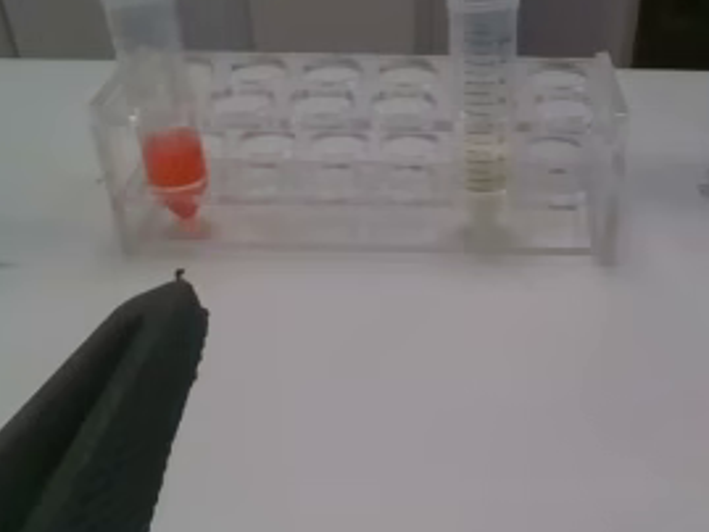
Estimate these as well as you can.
### Can you measure the white tube seen at (x=483, y=98) to point (x=320, y=414), in cm?
15.7

### Can you measure point (x=212, y=420) to point (x=602, y=417), in cm?
15.1

### Can you measure point (x=69, y=219) to point (x=507, y=391), in cm?
25.7

